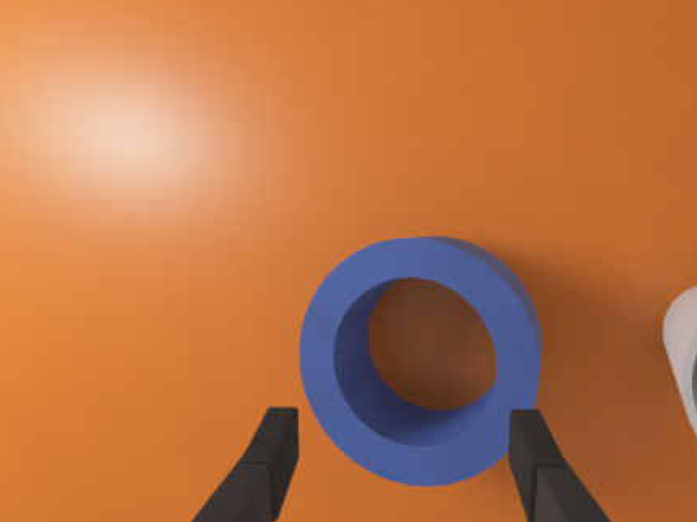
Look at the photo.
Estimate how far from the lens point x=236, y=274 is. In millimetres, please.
327
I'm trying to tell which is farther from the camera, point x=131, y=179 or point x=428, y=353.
point x=131, y=179
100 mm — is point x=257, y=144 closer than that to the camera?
no
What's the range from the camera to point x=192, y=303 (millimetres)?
340
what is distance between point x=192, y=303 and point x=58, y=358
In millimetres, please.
112
